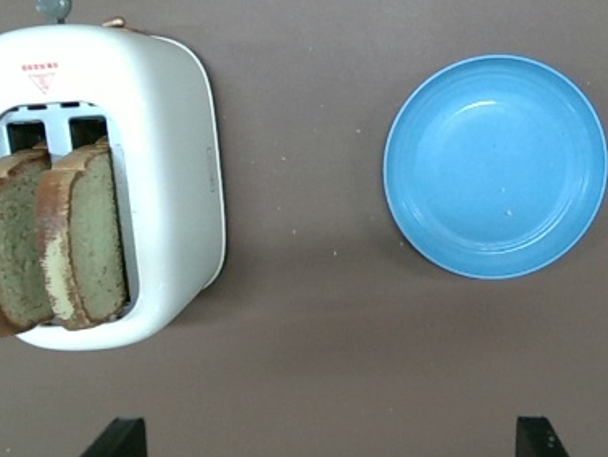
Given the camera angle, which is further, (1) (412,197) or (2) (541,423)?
(1) (412,197)

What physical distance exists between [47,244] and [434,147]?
1.074 feet

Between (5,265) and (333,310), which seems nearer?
(5,265)

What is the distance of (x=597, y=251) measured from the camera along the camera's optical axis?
55.7 cm

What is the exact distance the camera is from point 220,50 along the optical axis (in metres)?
0.56

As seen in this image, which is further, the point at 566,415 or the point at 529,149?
the point at 566,415

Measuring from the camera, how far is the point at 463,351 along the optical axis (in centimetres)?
58.9

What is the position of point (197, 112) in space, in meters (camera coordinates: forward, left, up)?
(0.511, 0.085, 0.094)

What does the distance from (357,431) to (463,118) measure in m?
0.32

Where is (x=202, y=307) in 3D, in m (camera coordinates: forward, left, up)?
(0.607, 0.094, -0.074)

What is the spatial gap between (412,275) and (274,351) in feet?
0.49

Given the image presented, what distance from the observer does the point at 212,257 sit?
0.54 metres

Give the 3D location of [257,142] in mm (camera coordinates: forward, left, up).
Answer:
(571, 41, 78)

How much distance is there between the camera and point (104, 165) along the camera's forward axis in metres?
0.41

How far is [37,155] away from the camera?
42.3cm

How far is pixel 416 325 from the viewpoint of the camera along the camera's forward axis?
1.932 ft

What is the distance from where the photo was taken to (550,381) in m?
0.59

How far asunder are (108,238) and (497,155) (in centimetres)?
33.2

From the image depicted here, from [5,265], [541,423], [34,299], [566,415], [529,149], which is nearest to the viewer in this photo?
[541,423]

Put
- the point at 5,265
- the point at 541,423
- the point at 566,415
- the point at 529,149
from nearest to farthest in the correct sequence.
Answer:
the point at 541,423 → the point at 5,265 → the point at 529,149 → the point at 566,415

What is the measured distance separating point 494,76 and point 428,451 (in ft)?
1.19

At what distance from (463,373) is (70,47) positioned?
435 millimetres

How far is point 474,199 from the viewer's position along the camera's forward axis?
55.3 cm
